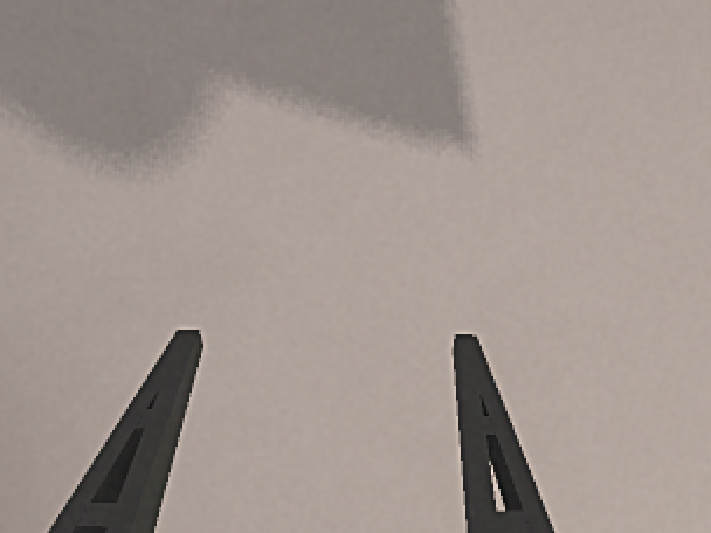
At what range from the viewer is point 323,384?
0.165m

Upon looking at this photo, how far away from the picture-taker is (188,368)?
0.109m

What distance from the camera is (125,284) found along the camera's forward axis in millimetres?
184

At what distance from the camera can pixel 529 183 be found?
14.6cm

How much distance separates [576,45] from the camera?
0.460 feet
